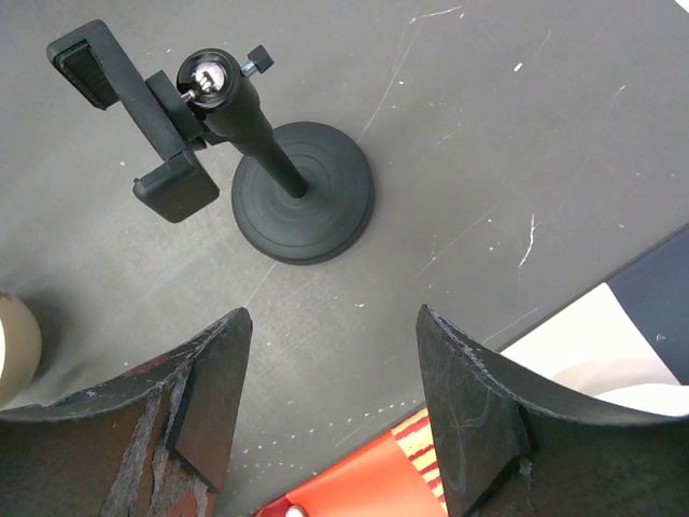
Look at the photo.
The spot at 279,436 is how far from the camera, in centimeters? Close to 32.0 cm.
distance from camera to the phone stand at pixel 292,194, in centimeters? About 30.8 cm.
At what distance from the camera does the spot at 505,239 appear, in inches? It's about 12.3 in away.
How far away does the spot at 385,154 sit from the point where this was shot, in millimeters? Its depth is about 331 mm.
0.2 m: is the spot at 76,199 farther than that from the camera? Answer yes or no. Yes.
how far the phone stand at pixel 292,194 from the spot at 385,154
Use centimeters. I get 8.2 cm.
